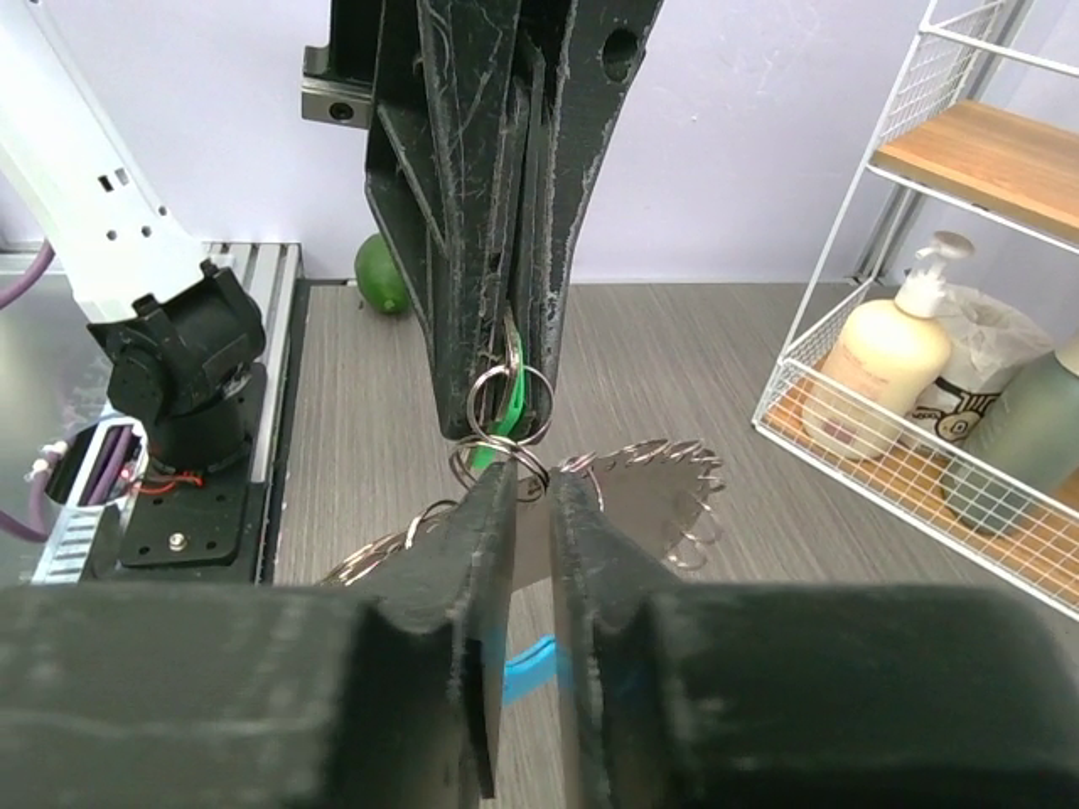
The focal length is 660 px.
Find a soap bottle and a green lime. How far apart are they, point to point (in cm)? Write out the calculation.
Soap bottle: at (1029, 433), depth ~ 45.0 cm
Green lime: at (380, 282), depth ~ 61.6 cm
Gap across the image ~ 50.5 cm
Depth gap = 61.6 - 45.0 = 16.6 cm
Distance = sqrt(gap across the image**2 + depth gap**2) = sqrt(50.5**2 + 16.6**2) = 53.2 cm
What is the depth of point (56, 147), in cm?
32.2
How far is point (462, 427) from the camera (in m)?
0.141
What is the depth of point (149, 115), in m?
0.603
